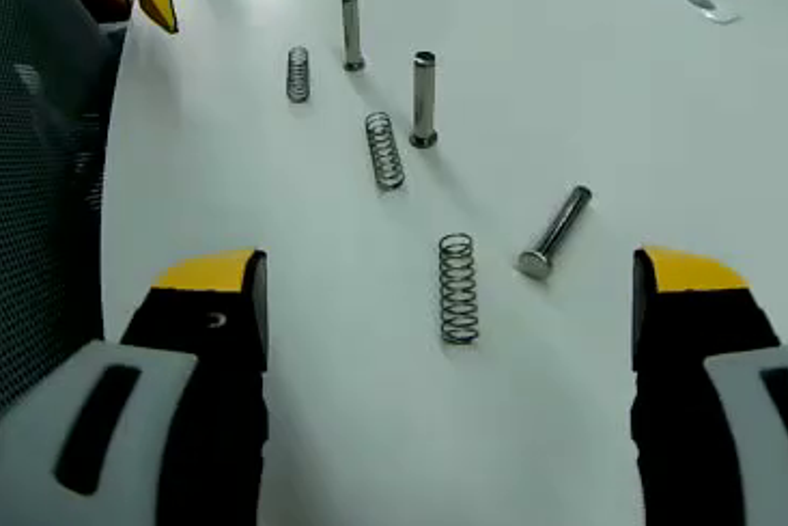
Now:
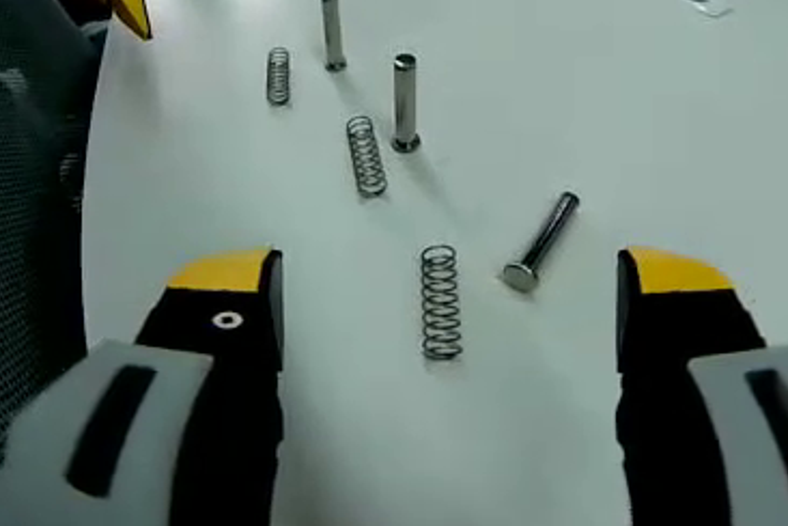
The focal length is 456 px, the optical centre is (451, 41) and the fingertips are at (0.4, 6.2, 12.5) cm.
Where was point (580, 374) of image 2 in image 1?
[592, 359]
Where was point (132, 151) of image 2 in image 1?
[152, 147]
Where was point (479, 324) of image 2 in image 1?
[494, 309]
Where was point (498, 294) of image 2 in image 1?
[513, 281]
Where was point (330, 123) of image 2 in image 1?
[349, 120]
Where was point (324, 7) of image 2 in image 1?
[343, 8]
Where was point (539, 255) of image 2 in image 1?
[553, 244]
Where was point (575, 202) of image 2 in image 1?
[587, 195]
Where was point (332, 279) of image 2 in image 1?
[348, 269]
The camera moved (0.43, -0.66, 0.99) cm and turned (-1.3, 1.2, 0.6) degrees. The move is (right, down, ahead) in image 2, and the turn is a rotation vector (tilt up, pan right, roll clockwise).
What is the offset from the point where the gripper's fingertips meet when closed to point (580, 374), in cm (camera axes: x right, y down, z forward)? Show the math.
In image 1: (592, 359)
Lens distortion: too large to triangulate
Estimated depth ≈ 14.1 cm
Right of the camera ≈ 5.1 cm
Down from the camera ≈ 13.3 cm
From the fingertips = (right, down, depth) − fingertips = (5.1, 13.3, 14.1) − (0.4, 6.2, 12.5) = (4.7, 7.1, 1.6) cm
Between the fingers? no
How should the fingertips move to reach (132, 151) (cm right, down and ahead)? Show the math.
In image 1: (152, 147)
Lens distortion: too large to triangulate
Estimated depth ≈ 22.7 cm
Right of the camera ≈ -19.9 cm
Down from the camera ≈ 6.9 cm
From the fingertips = (right, down, depth) − fingertips = (-19.9, 6.9, 22.7) − (0.4, 6.2, 12.5) = (-20.3, 0.7, 10.2) cm
Between the fingers? no
